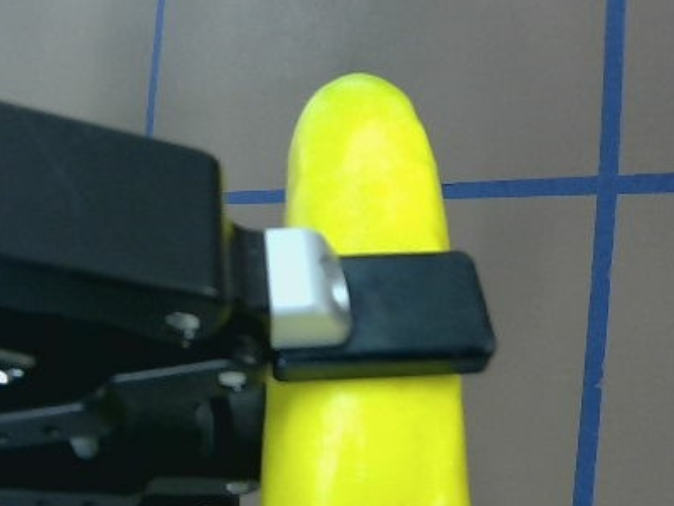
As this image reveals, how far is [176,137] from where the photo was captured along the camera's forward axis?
67.9cm

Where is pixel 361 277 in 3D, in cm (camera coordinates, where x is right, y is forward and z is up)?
(0.5, 14.8, -0.5)

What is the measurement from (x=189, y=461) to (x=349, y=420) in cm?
5.0

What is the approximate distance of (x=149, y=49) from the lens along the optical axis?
0.72 meters

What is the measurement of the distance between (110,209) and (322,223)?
0.169ft

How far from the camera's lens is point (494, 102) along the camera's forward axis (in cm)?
47.6

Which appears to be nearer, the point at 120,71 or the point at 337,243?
the point at 337,243

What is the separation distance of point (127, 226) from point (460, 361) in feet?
0.21

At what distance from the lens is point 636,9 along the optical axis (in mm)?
428

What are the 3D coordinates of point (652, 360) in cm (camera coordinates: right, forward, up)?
(15.5, 39.9, -5.3)

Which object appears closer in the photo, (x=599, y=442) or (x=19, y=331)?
(x=19, y=331)

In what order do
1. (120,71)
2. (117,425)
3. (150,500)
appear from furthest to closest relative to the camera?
1. (120,71)
2. (150,500)
3. (117,425)

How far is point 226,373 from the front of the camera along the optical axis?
0.14 m

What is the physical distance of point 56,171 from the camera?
124 mm

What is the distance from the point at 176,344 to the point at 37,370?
2.6 centimetres

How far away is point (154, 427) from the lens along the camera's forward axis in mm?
169

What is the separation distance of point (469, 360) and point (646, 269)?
0.957ft

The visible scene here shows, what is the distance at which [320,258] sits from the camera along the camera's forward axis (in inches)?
5.52

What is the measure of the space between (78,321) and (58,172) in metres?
0.03

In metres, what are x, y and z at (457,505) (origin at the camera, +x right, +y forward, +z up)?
(0.021, 0.137, -0.044)

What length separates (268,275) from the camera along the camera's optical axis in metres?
0.14

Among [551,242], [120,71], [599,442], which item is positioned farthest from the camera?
[120,71]
